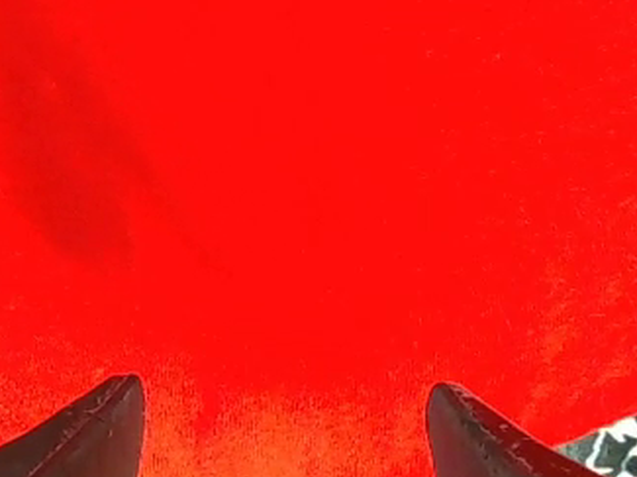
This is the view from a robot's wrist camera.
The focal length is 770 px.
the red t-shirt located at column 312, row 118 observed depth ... 14.5 centimeters.
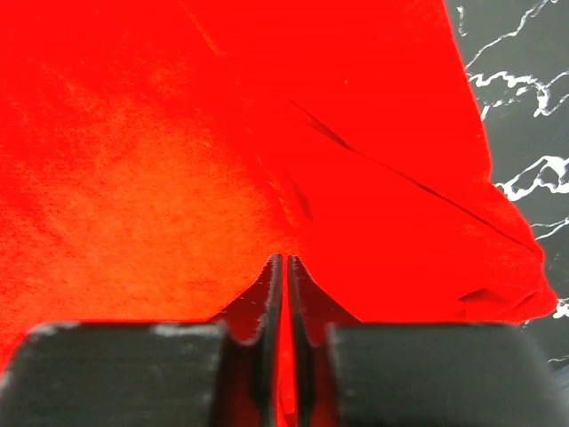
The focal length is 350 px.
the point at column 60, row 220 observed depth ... 17.2 centimeters.
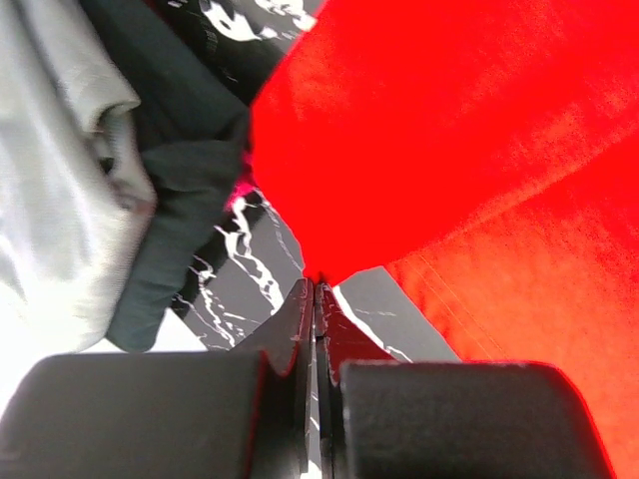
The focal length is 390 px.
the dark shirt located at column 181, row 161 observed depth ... 15.6 centimeters.
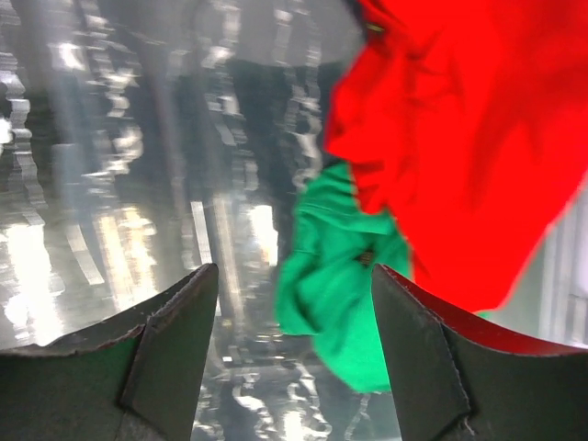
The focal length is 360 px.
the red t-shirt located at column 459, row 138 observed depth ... 23.5 centimeters.
